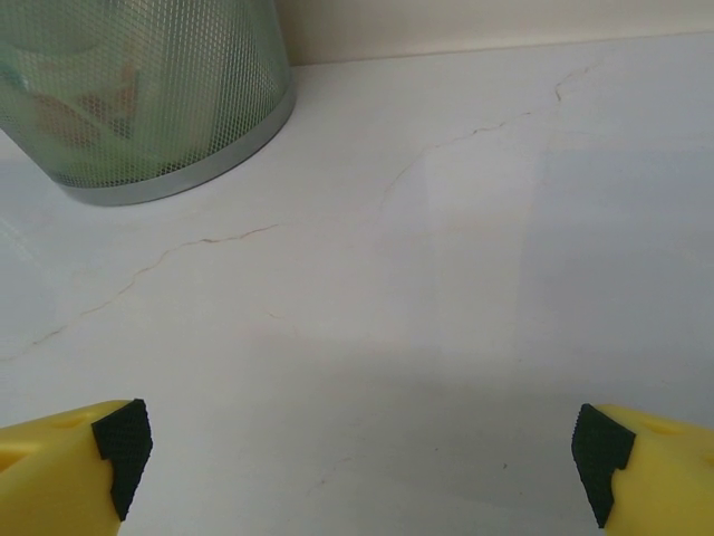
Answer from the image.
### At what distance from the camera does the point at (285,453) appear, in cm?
17.3

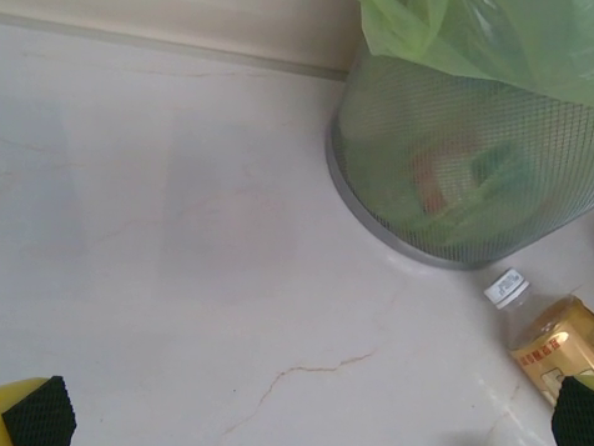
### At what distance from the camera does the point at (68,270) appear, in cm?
32.6

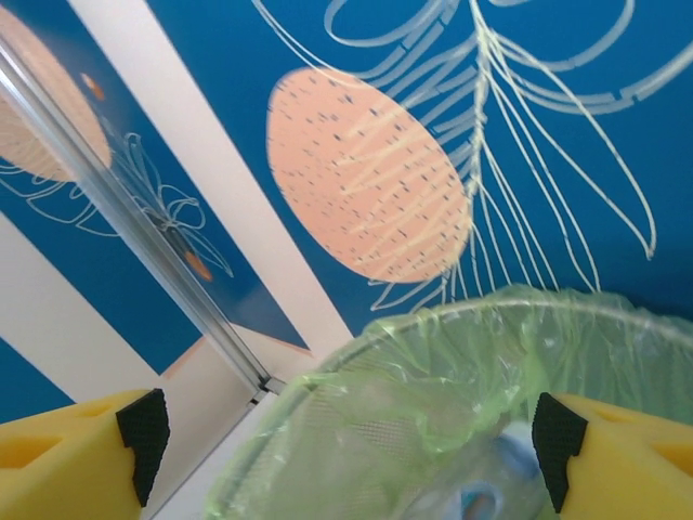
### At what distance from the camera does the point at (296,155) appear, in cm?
31.2

